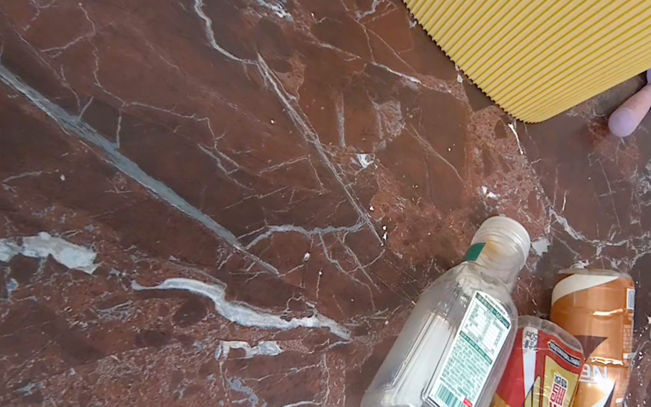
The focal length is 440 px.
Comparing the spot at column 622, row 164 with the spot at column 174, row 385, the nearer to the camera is the spot at column 174, row 385.
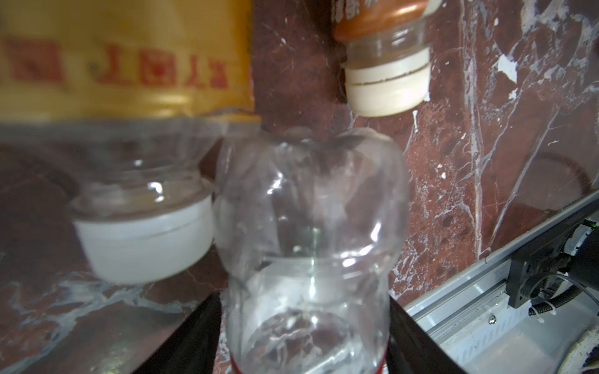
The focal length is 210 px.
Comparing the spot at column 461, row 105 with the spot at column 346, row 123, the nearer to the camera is the spot at column 346, row 123.
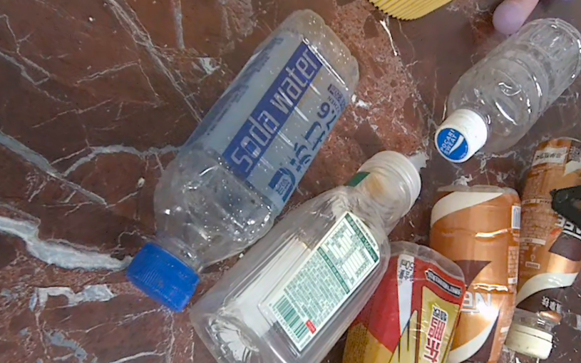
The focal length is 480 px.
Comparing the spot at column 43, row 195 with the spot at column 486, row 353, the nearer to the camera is the spot at column 43, row 195.
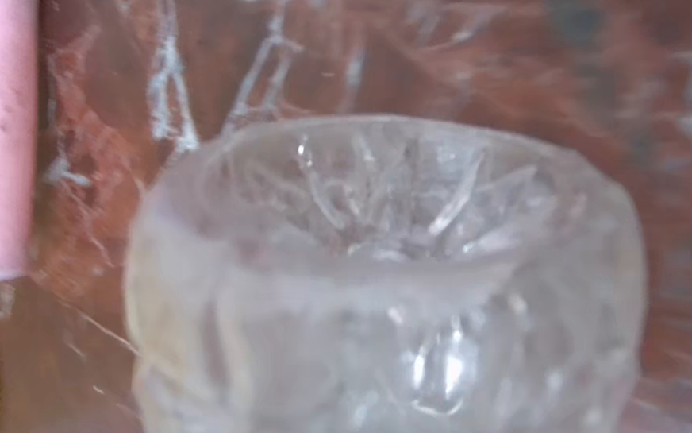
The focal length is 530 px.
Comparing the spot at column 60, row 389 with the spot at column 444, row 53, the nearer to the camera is the spot at column 444, row 53.
